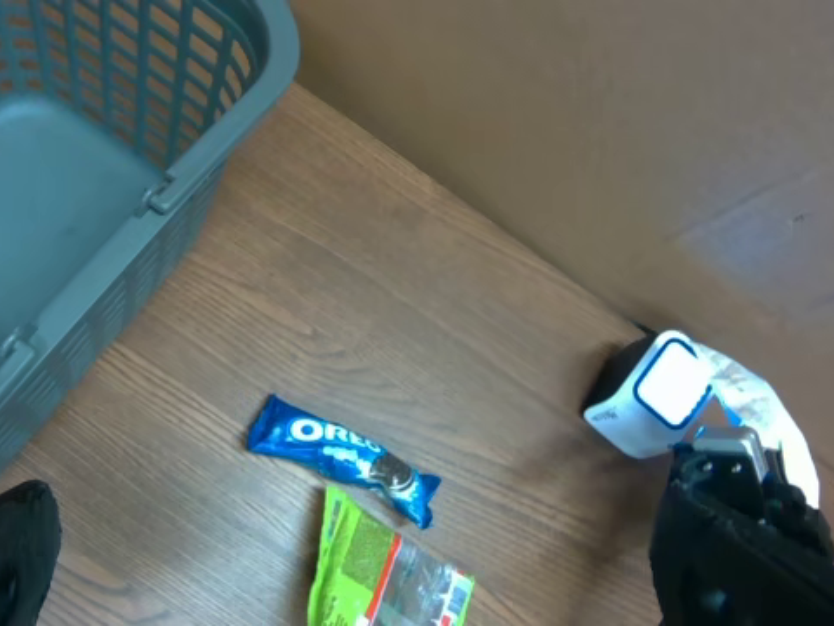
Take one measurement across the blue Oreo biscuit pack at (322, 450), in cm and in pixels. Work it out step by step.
Physical size ≈ 17.9 cm
Edge pixels: (256, 420), (430, 499)
Size in pixels = sqrt((430 - 256)^2 + (499 - 420)^2) = 191 px
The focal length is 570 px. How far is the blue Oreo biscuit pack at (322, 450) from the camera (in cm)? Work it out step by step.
Distance from the camera = focal length * physical size / size in pixels = 570 * 17.9 / 191 = 53.4 cm
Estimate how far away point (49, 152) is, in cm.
55.1
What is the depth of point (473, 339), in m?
0.64
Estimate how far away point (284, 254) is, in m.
0.60
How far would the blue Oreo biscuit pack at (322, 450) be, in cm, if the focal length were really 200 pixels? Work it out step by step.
Distance from the camera = focal length * physical size / size in pixels = 200 * 17.9 / 191 = 18.7 cm
